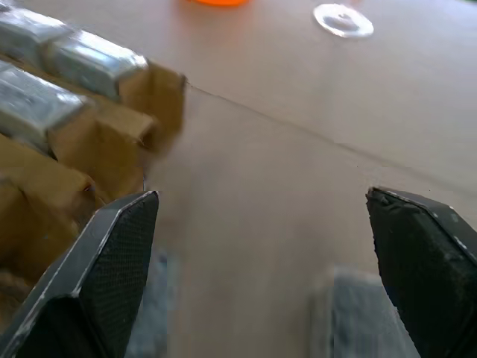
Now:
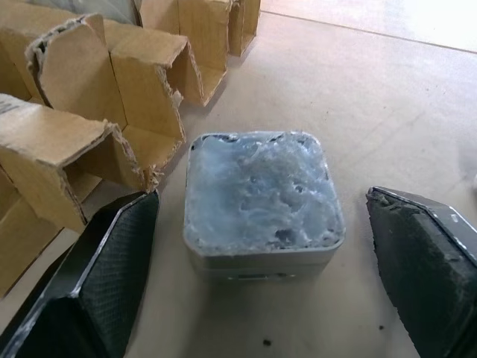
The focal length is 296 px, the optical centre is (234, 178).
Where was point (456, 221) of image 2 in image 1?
on the gripper
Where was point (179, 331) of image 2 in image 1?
out of view
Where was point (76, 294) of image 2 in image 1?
on the gripper
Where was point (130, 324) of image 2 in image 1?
on the gripper
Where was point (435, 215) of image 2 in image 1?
on the gripper
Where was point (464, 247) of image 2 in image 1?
on the gripper
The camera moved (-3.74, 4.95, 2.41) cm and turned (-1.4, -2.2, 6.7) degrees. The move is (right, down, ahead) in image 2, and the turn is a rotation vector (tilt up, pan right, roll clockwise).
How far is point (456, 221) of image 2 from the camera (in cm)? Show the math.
Same point in image 1: it moves with the camera, so can't triangulate
Depth ≈ 6.9 cm
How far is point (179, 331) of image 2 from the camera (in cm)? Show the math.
Same point in image 1: out of view, so can't triangulate
Depth ≈ 7.8 cm
